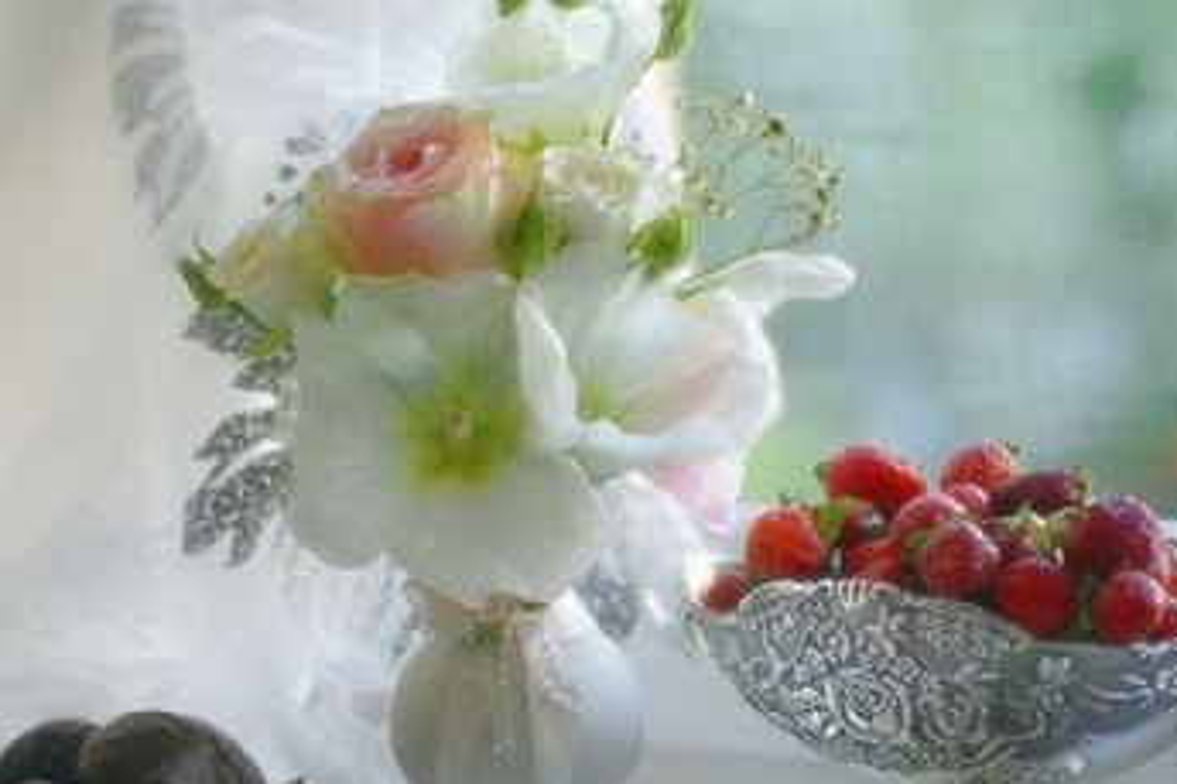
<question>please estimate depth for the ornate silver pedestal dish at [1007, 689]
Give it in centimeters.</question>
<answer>~120.0 cm.</answer>
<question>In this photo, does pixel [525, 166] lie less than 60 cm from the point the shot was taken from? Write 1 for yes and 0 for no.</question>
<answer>0</answer>
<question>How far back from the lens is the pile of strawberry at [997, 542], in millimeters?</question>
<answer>~1211 mm.</answer>
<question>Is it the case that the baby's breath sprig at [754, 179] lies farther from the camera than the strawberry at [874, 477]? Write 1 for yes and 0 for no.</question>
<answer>1</answer>
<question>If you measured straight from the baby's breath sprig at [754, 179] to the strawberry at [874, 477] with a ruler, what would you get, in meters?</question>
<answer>~0.294 m.</answer>
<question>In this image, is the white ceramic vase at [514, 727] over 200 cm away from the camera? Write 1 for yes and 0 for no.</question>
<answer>0</answer>
